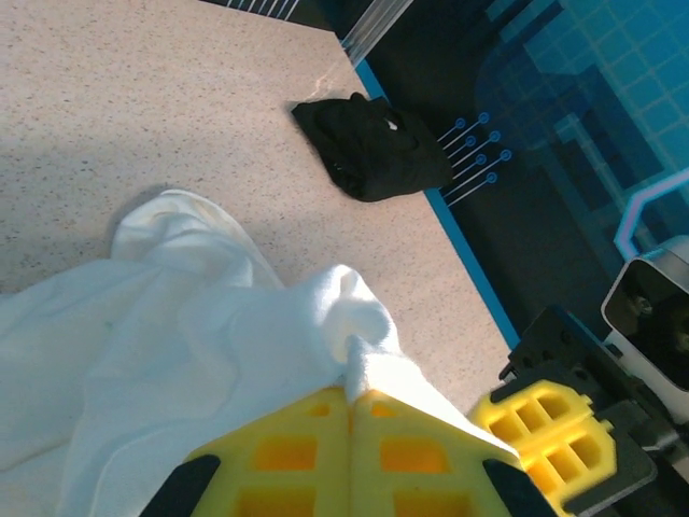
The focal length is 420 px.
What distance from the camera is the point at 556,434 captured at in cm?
15.8

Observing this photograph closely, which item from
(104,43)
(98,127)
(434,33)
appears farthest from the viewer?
(434,33)

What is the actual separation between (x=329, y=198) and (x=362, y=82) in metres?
0.31

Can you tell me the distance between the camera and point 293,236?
1.639 ft

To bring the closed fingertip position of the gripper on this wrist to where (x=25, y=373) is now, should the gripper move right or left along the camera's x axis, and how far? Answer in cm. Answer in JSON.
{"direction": "left", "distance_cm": 21.3}

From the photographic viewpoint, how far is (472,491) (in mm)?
56

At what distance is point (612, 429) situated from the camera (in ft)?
0.52

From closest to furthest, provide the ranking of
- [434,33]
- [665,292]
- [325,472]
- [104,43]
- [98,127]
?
[325,472]
[665,292]
[98,127]
[104,43]
[434,33]

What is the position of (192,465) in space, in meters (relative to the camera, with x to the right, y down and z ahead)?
(-0.023, 0.031, 0.062)

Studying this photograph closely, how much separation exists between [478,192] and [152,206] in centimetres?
53.8

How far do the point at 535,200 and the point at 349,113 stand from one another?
12.82 inches

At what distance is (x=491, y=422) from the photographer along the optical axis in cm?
16.6

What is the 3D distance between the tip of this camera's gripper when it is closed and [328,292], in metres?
0.04

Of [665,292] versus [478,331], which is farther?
[478,331]

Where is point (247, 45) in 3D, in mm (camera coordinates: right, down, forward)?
(-140, -306, 600)

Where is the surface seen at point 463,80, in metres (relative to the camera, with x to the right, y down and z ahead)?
(0.200, -0.298, 0.700)

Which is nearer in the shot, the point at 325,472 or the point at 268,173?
the point at 325,472

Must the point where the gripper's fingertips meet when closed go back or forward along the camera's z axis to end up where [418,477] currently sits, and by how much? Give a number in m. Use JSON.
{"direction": "back", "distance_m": 0.034}

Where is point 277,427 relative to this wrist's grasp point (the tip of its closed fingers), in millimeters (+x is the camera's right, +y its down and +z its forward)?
(-13, -5, -20)

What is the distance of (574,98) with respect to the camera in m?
0.60

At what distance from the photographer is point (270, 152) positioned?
536 millimetres

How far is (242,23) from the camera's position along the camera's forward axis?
61.7cm

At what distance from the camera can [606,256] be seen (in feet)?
2.01

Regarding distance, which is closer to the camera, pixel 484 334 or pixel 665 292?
pixel 665 292

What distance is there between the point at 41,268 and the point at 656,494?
0.40 metres

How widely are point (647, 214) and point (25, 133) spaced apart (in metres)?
0.72

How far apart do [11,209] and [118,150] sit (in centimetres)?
11.3
